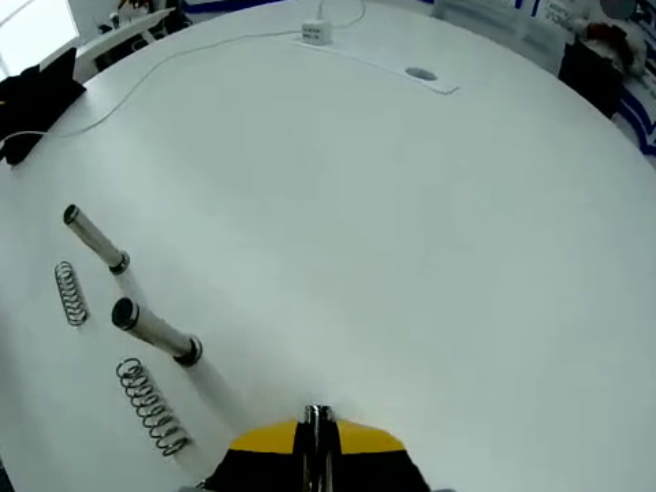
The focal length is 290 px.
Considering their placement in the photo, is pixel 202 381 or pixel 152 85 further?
pixel 152 85

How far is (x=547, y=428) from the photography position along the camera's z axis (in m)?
0.103

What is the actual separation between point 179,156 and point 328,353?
0.195 meters

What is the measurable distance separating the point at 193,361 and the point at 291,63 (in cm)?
34.9

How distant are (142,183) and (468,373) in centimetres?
25.9

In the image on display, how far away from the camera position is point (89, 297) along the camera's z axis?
14.1cm

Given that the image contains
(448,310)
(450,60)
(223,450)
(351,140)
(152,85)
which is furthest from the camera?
(450,60)

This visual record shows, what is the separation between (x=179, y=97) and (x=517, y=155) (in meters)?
0.366

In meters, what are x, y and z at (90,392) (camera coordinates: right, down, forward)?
(-0.139, 0.079, 0.108)

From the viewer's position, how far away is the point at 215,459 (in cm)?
9.8

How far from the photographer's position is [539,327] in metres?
0.137

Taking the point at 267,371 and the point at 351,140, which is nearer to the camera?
the point at 267,371

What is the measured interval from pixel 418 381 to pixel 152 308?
149 mm

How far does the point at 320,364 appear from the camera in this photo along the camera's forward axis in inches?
4.98

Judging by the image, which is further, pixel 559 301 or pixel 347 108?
pixel 347 108

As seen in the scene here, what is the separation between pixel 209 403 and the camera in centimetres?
11.3

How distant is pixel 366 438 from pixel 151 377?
11.2 cm

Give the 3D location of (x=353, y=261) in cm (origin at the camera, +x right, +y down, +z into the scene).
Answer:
(1.4, 0.8, 15.7)

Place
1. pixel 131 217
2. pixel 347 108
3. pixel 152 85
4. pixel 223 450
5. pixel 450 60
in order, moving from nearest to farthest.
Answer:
pixel 223 450 → pixel 131 217 → pixel 347 108 → pixel 152 85 → pixel 450 60

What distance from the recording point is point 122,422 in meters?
0.102

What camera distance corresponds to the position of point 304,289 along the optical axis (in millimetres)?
147

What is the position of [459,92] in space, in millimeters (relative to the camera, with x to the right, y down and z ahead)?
(160, -195, 292)

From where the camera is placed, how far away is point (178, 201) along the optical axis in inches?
7.16
